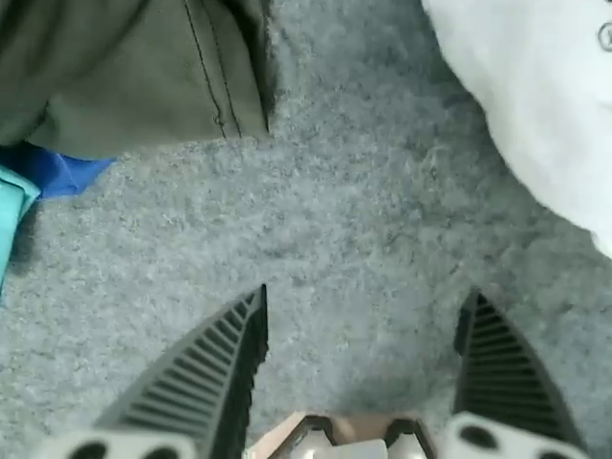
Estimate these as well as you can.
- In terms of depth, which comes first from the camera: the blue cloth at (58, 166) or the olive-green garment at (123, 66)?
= olive-green garment
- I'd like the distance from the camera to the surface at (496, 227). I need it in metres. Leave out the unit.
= 0.20
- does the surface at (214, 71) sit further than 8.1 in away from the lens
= No
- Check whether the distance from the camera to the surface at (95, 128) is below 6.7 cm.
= No
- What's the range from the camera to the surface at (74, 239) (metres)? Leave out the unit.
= 0.18
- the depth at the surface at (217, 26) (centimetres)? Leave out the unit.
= 14
